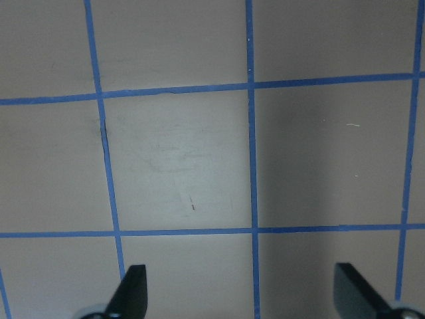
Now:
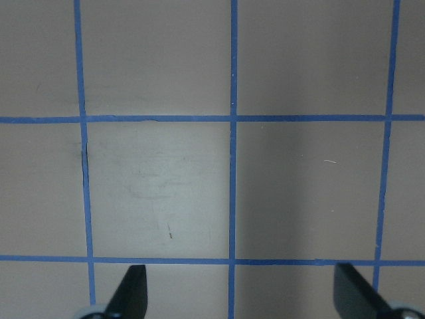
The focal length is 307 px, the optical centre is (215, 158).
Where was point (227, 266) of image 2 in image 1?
[250, 234]
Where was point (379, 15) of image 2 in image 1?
out of view
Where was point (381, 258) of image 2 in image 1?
[408, 222]
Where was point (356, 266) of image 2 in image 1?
[381, 230]
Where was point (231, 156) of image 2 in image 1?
[250, 125]
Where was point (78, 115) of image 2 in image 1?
[94, 91]
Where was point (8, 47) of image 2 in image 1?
[19, 26]
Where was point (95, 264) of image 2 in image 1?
[122, 237]
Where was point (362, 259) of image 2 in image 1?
[388, 223]
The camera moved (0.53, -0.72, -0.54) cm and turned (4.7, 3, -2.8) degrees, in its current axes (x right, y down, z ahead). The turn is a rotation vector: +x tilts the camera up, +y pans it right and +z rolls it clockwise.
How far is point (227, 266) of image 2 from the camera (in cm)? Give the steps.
Match in image 1: (250, 234)
Lens distortion: small
Corrected for the turn = (250, 234) rotated by (-4.7, -3, 2.8) degrees = (230, 262)
Parallax in y = 262 - 266 = -4 px, too small to triangulate
Estimated depth ≈ 51.7 cm
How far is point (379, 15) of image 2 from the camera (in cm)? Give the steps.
Match in image 1: out of view, so can't triangulate
Estimated depth ≈ 45.9 cm
